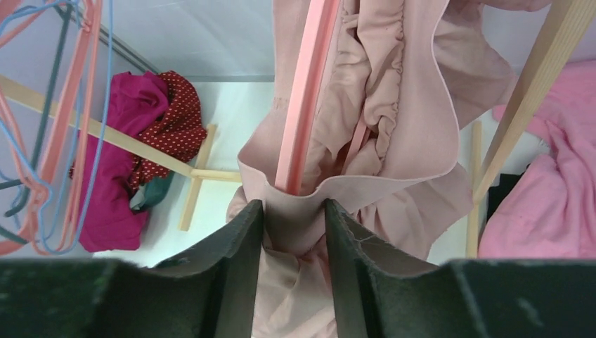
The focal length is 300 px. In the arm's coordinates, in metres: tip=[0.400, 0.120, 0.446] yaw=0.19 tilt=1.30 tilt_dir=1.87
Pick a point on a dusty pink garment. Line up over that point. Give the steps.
Dusty pink garment: at (415, 128)
Going straight down, the gripper lands at: (293, 204)
Gap right in the image ≈ 0.062 m
Gap up in the image ≈ 0.044 m
Image right, in the arm's axes = (cos(yaw), sin(yaw)) = (cos(0.19), sin(0.19)) = (0.982, 0.189)
Image up, in the arm's axes = (-sin(yaw), cos(yaw)) = (-0.189, 0.982)
Move = gap right * image right + gap up * image up = 0.062 * (0.982, 0.189) + 0.044 * (-0.189, 0.982) = (0.053, 0.055) m
Target = tip + move = (0.400, 0.120) + (0.053, 0.055) = (0.453, 0.175) m
Distance to move = sqrt(0.053^2 + 0.055^2) = 0.076 m
Lined up already (within 0.02 m)? 0.076 >= 0.02, so no
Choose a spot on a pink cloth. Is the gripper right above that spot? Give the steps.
Pink cloth: at (540, 227)
Going straight down, the gripper lands at: (293, 204)
Gap right in the image ≈ 0.213 m
Gap up in the image ≈ 0.045 m (as if seen from straight overhead; perspective puts the point's pixel below the landing spot)
Image right, in the arm's axes = (cos(yaw), sin(yaw)) = (cos(0.19), sin(0.19)) = (0.982, 0.189)
Image up, in the arm's axes = (-sin(yaw), cos(yaw)) = (-0.189, 0.982)
Move = gap right * image right + gap up * image up = 0.213 * (0.982, 0.189) + 0.045 * (-0.189, 0.982) = (0.201, 0.084) m
Target = tip + move = (0.400, 0.120) + (0.201, 0.084) = (0.601, 0.204) m
Distance to move = sqrt(0.201^2 + 0.084^2) = 0.218 m
Lined up (within 0.02 m)? 0.218 >= 0.02, so no
